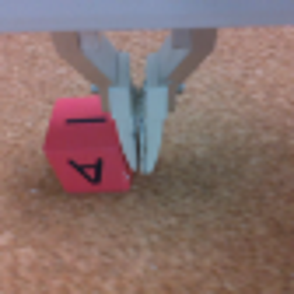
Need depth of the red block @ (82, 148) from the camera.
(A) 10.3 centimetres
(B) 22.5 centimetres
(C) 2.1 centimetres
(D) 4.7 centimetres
(B)
